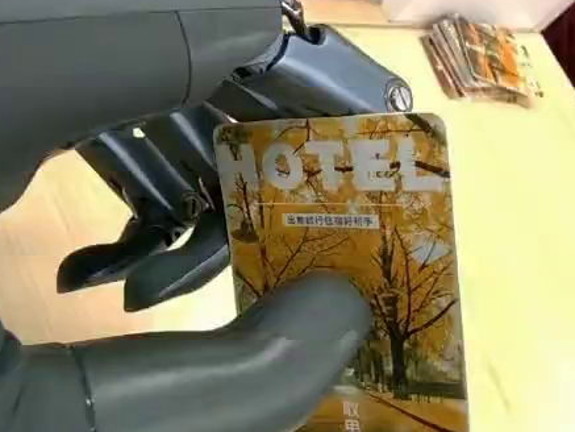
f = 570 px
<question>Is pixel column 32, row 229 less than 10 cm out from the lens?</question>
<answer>no</answer>
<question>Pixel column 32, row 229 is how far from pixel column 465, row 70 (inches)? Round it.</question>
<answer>Approximately 12 in.</answer>
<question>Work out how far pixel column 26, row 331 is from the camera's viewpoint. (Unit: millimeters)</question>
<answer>198 mm or so.</answer>
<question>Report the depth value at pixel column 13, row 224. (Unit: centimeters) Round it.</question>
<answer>I'd estimate 21 cm.</answer>
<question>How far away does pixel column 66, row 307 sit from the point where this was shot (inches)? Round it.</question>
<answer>Somewhere near 8 in.</answer>
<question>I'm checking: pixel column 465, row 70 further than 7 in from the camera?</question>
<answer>yes</answer>
